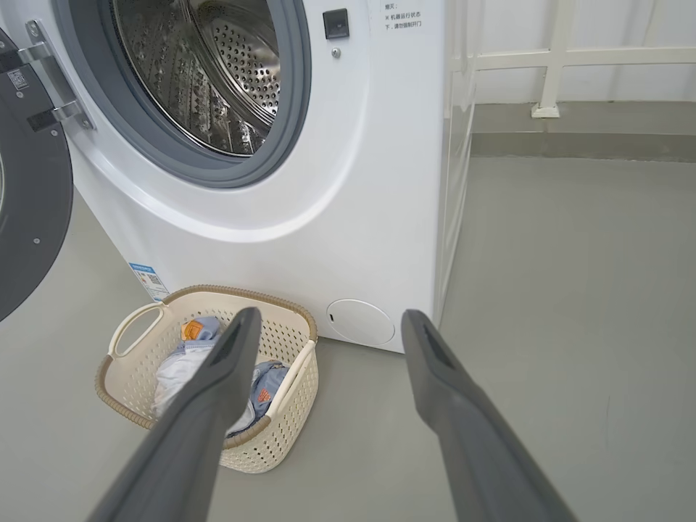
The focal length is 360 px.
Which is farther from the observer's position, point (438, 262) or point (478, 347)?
point (478, 347)

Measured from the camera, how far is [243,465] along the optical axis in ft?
1.323

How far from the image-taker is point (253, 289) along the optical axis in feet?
1.903

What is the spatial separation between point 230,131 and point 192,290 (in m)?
0.338

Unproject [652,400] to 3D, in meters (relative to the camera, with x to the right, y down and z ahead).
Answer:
(0.390, 0.179, 0.470)

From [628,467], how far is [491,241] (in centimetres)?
43.7

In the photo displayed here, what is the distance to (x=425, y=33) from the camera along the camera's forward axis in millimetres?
276

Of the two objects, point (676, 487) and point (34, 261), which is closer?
point (676, 487)

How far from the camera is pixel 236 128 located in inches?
27.87

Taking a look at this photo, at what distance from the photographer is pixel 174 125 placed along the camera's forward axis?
527mm

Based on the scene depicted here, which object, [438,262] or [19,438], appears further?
[19,438]

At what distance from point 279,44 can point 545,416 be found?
53.4 centimetres

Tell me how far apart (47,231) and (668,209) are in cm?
111.0

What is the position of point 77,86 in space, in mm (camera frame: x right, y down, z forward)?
(-361, -234, 438)

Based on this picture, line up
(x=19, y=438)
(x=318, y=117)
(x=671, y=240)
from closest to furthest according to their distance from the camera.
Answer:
(x=318, y=117)
(x=19, y=438)
(x=671, y=240)

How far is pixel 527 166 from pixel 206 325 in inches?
34.78

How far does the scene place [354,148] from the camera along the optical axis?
1.187 ft

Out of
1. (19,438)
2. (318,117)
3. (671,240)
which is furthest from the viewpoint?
(671,240)

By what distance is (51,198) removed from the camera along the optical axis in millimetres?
446

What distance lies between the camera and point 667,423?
446mm

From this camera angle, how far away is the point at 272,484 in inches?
17.61

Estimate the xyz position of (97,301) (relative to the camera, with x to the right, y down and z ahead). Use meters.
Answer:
(-0.583, 0.096, 0.781)

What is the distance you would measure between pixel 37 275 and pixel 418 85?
53.2cm
